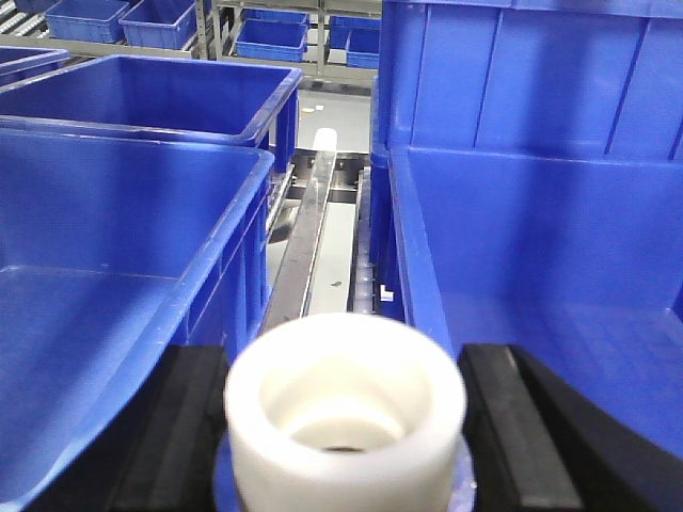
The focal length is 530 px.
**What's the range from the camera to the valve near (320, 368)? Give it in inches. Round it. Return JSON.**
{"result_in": 4}

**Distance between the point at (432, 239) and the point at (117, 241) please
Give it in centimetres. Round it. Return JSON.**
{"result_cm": 34}

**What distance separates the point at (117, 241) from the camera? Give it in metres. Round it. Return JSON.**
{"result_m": 0.58}

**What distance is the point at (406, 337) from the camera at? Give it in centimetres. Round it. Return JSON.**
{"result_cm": 11}

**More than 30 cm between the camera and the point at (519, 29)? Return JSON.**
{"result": true}

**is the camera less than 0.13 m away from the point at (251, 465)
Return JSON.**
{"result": true}

